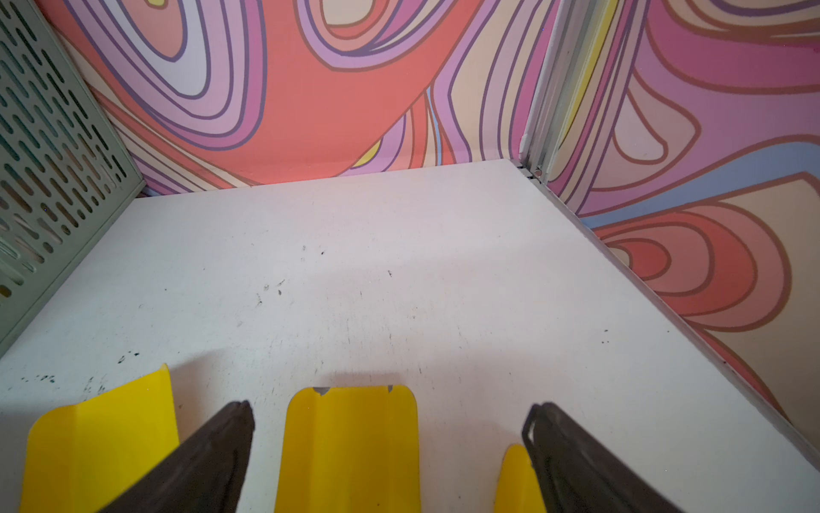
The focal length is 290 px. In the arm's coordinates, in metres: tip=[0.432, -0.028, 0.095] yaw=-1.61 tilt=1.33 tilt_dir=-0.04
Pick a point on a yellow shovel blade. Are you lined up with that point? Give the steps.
Yellow shovel blade: pixel (351, 430)
Spot straight below the gripper: (398, 487)
Gap right in the image ~ -0.026 m
Gap up in the image ~ 0.022 m
Image right, in the arm's axes = (cos(yaw), sin(yaw)) = (cos(-1.61), sin(-1.61)) = (-0.039, -0.999)
Image up, in the arm's axes = (-sin(yaw), cos(yaw)) = (0.999, -0.039)
Move = gap right * image right + gap up * image up = -0.026 * (-0.039, -0.999) + 0.022 * (0.999, -0.039) = (0.023, 0.025) m
Target = tip + move = (0.432, -0.028) + (0.023, 0.025) = (0.455, -0.003) m
Length of the move = sqrt(0.023**2 + 0.025**2) = 0.034 m
Lined up (within 0.02 m)? 0.034 >= 0.02, so no
